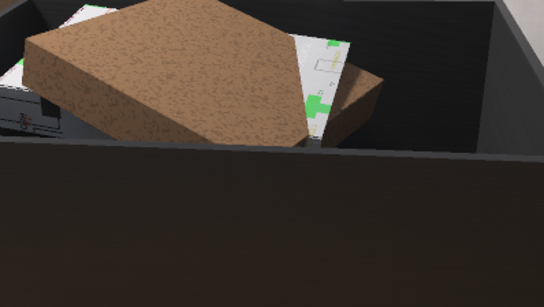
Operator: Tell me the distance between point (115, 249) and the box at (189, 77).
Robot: Approximately 0.129 metres
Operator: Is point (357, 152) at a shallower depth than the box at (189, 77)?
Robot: Yes
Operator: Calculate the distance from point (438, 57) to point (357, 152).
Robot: Approximately 0.300 metres
